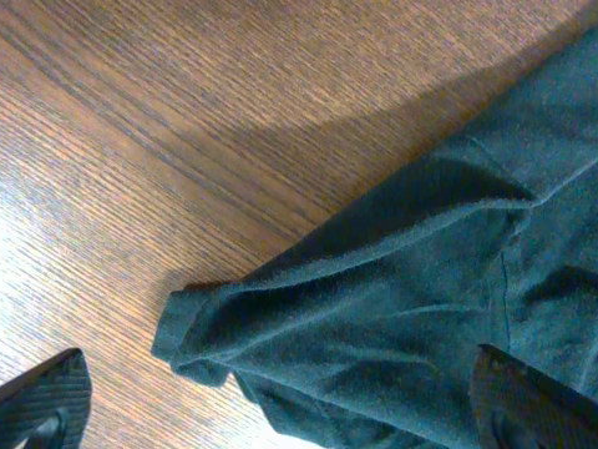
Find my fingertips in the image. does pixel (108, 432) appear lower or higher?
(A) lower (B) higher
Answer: A
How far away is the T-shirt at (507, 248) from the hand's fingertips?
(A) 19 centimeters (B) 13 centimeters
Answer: B
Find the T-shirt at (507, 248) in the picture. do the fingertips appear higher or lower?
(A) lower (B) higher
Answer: A
